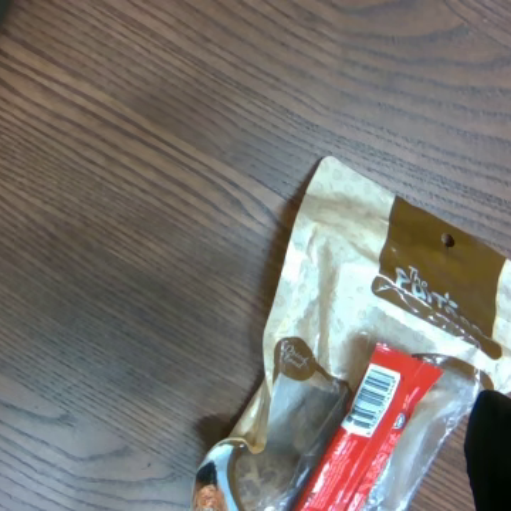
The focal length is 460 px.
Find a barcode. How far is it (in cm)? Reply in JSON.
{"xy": [381, 381], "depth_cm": 20.3}
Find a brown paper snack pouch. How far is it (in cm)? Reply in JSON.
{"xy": [392, 281], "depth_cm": 21.2}
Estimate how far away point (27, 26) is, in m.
0.238
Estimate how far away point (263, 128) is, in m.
0.241
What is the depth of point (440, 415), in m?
0.221
